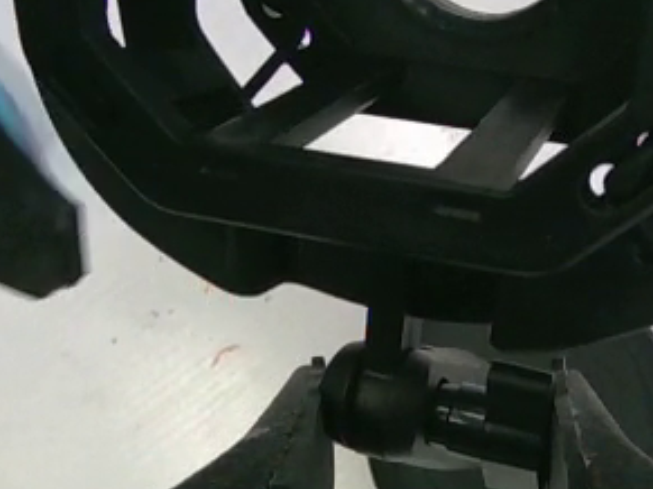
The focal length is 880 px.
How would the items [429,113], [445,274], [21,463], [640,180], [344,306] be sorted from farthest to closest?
[21,463] > [344,306] > [429,113] > [445,274] > [640,180]

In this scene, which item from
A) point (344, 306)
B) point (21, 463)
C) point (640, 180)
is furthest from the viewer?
point (21, 463)

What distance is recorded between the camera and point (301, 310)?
13.27 inches

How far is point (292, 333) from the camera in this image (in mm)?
336

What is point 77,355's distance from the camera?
14.23 inches

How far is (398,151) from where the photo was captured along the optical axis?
1.116ft

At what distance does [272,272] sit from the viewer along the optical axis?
0.12 m

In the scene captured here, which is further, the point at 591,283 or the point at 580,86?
the point at 580,86

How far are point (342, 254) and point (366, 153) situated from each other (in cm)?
22.6

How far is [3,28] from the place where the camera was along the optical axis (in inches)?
16.25

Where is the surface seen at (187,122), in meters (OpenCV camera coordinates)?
(-0.016, -0.014, 0.109)

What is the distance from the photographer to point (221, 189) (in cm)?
10.6

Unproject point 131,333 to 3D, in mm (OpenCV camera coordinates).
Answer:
(-74, 34, 357)

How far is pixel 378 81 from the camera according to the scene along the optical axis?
13.0 centimetres

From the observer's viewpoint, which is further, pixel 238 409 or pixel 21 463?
pixel 21 463

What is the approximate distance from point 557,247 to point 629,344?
0.21 metres

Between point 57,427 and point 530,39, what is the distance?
28.2 centimetres

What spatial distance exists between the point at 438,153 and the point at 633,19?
21.4 cm

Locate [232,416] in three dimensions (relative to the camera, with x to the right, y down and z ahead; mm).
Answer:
(-34, 64, 335)

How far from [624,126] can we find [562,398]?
0.05m

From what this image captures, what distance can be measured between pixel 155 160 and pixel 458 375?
0.05 meters

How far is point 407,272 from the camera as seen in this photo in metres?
0.12

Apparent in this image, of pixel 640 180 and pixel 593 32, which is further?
pixel 593 32
